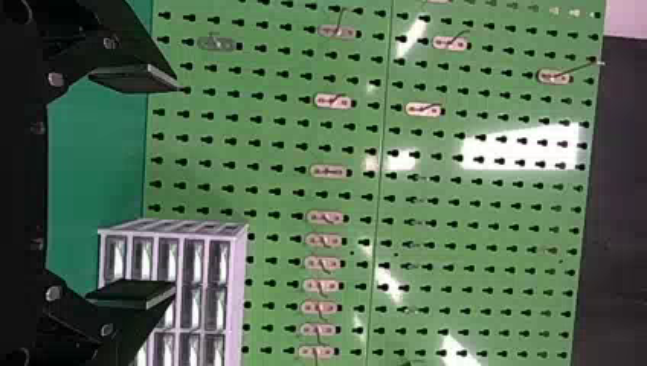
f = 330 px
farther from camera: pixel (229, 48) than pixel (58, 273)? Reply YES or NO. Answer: YES
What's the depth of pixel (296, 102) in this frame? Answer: 68.5 cm
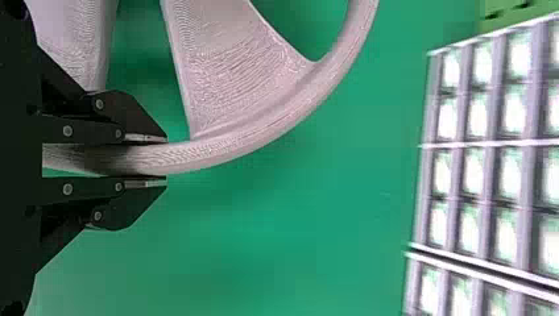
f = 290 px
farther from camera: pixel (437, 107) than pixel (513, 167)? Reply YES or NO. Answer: YES
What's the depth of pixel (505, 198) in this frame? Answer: 35.2 cm
